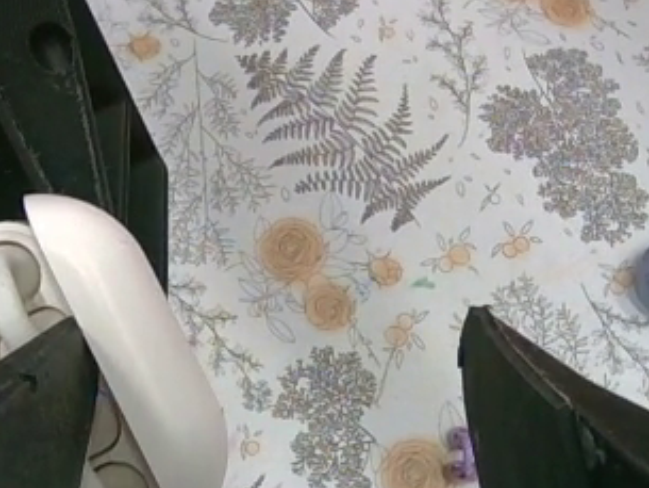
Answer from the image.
How far apart are the spot at pixel <277, 384> and the spot at pixel <218, 135> in real space, point to point? Report lengths in inches.
6.4 inches
I need the actual distance from the spot at pixel <454, 320> to the spot at pixel <75, 361>, not the on-screen one. Report lengths in inches.
14.6 inches
Would you say the spot at pixel <41, 120> lies more than 9 inches from where the camera is?
No
Can you tell me which is farther away, the spot at pixel <75, 361> or the spot at pixel <277, 384>?
The spot at pixel <277, 384>
Work out how far the spot at pixel <562, 167> is from the spot at pixel <450, 250>. Report lengths in inches.
3.4 inches
